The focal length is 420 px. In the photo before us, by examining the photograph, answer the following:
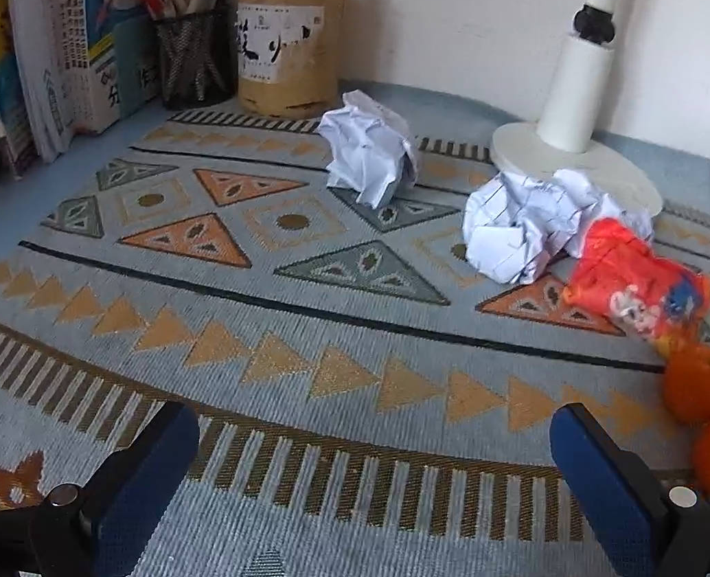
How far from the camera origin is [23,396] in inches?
5.48

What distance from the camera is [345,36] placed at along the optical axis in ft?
1.209

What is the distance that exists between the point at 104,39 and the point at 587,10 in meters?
0.412

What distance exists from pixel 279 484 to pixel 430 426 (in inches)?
2.37

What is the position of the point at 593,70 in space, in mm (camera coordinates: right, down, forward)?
(190, -175, 267)

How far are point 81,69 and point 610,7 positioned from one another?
0.449 meters

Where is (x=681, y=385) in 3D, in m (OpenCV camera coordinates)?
(0.146, 0.044, 0.145)

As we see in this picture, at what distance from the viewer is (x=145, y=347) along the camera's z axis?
16.8cm

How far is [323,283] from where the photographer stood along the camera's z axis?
0.205m

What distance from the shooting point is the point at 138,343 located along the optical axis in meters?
0.169

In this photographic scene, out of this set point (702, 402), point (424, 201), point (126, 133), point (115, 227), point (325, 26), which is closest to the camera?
point (702, 402)

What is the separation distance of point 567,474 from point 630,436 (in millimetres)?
91

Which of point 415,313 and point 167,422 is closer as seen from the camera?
point 167,422

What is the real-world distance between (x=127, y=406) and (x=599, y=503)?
0.161m

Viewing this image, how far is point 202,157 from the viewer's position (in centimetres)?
29.3

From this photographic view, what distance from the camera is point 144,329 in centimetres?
17.4

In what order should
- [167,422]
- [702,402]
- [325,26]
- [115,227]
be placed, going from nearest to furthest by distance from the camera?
[167,422]
[702,402]
[115,227]
[325,26]

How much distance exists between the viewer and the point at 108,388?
150 millimetres

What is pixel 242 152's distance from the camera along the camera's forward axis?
0.990 feet

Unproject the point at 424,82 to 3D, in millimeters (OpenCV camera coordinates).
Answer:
(69, -208, 387)

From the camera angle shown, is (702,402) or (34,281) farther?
(34,281)

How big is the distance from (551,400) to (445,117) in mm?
298

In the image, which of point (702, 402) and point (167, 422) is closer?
point (167, 422)
